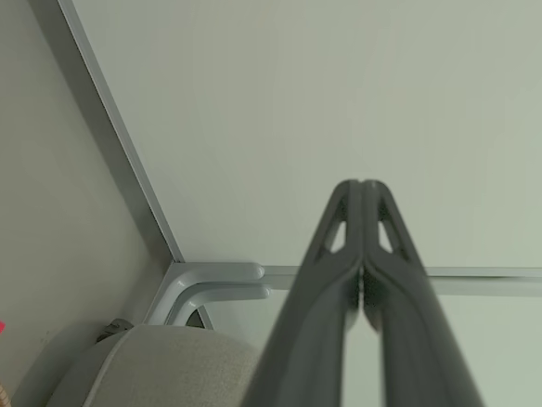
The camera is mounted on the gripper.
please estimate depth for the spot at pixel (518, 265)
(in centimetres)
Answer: Its depth is about 76 centimetres.
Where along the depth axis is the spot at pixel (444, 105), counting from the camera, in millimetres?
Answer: Approximately 606 millimetres.
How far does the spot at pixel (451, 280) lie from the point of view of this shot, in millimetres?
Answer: Looks like 812 millimetres.
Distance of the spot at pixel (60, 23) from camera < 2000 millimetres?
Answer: Yes.
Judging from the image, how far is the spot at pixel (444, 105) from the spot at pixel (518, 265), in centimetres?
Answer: The distance is about 35 centimetres.
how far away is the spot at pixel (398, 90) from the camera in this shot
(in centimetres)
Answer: About 61 centimetres from the camera.
